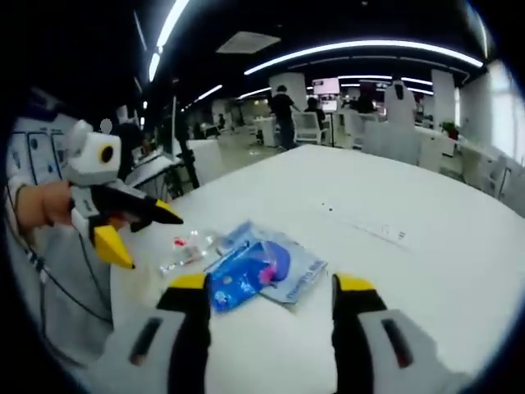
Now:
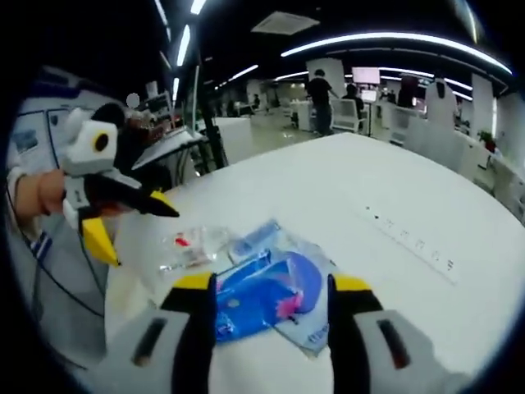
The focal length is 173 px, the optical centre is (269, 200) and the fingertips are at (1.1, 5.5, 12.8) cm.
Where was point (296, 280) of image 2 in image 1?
[270, 256]
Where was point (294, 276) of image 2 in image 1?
[269, 253]
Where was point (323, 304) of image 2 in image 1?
[295, 273]
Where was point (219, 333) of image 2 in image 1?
[218, 304]
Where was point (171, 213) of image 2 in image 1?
[174, 221]
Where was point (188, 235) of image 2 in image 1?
[183, 238]
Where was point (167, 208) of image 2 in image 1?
[171, 215]
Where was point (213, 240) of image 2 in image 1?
[203, 241]
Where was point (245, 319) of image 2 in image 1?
[237, 291]
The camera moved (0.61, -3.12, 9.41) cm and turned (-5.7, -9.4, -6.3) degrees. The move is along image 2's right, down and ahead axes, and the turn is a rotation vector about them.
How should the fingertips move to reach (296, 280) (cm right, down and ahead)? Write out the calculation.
Same point in image 1: (270, 256)
Lens distortion: too large to triangulate
Estimated depth ≈ 19.4 cm
Right of the camera ≈ 3.2 cm
Down from the camera ≈ 9.8 cm
From the fingertips = (right, down, depth) - fingertips = (3.2, 9.8, 19.4) - (1.1, 5.5, 12.8) = (2.1, 4.3, 6.6) cm
Would closing now pinch that exact spot? no
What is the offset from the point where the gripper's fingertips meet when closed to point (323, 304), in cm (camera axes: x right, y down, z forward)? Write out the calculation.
Same point in image 1: (295, 273)
Lens distortion: too large to triangulate
Estimated depth ≈ 18.2 cm
Right of the camera ≈ 6.8 cm
Down from the camera ≈ 13.3 cm
From the fingertips = (right, down, depth) - fingertips = (6.8, 13.3, 18.2) - (1.1, 5.5, 12.8) = (5.7, 7.8, 5.4) cm
Would closing now pinch that exact spot? no
